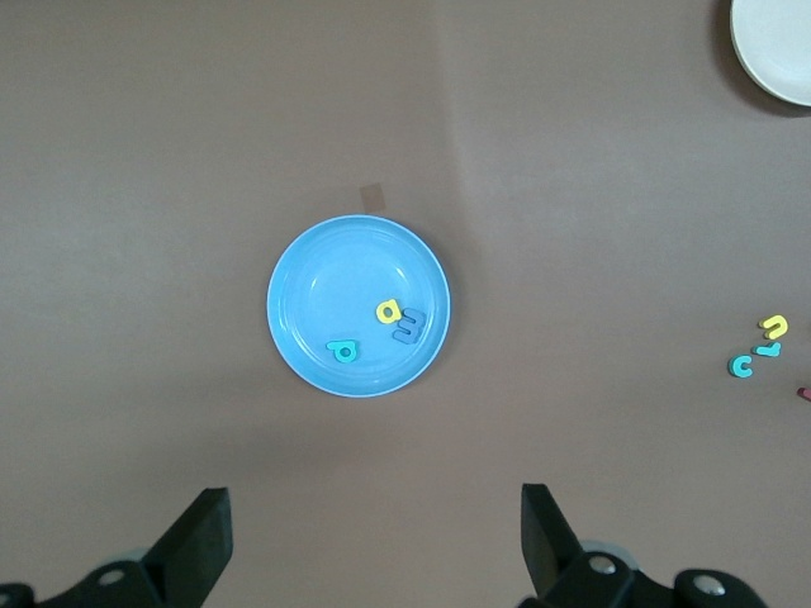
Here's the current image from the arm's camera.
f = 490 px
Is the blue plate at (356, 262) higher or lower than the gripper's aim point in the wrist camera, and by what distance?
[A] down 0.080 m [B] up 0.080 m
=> [B]
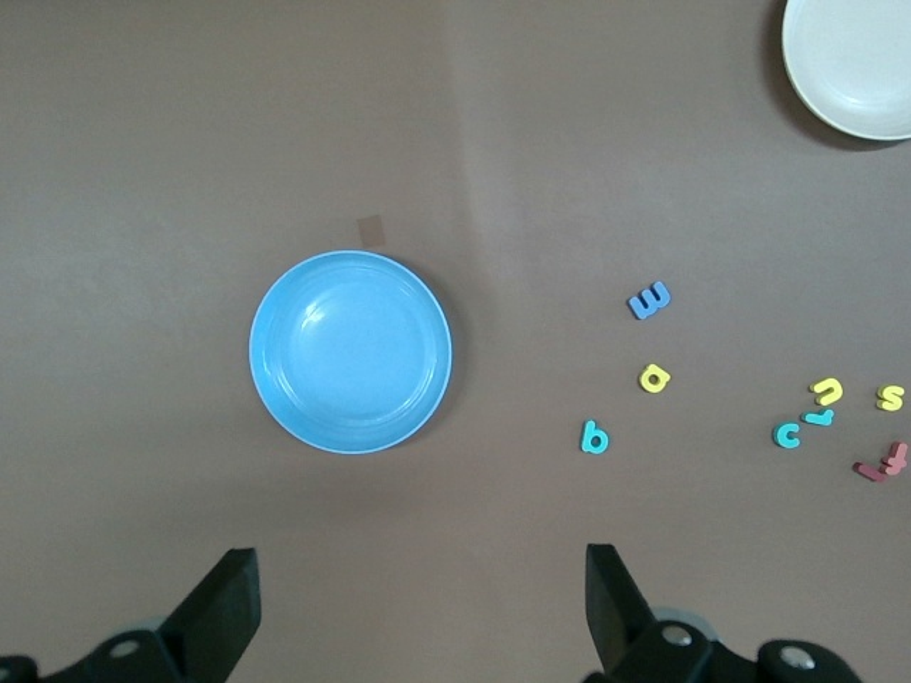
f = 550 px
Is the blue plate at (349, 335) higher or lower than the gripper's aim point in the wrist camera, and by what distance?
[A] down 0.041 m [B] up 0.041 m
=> [B]
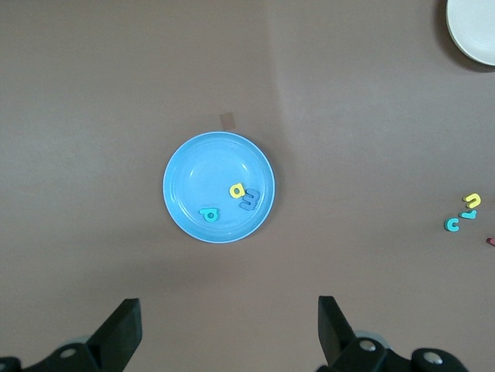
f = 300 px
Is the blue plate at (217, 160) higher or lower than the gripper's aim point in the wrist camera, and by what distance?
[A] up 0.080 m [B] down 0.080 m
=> [A]
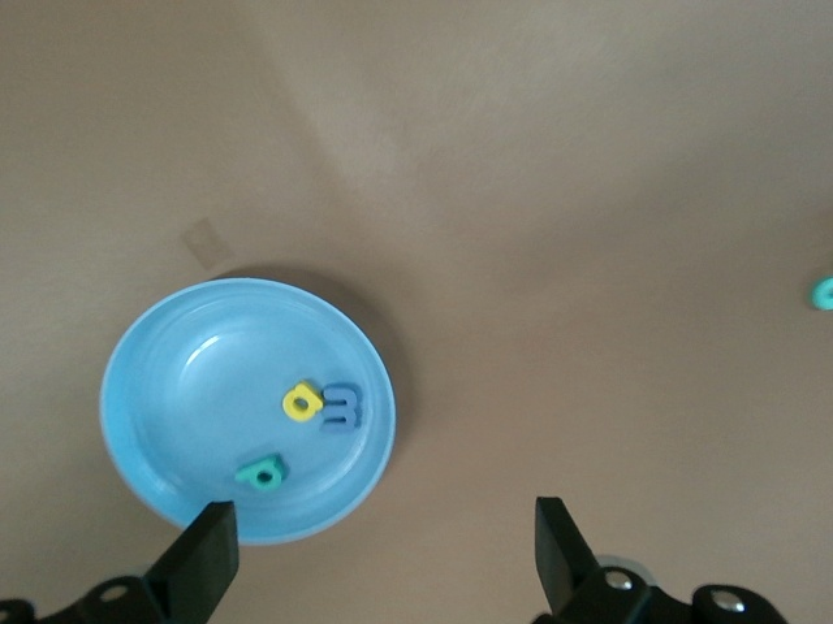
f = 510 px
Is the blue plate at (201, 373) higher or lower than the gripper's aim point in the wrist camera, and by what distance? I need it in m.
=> up 0.005 m
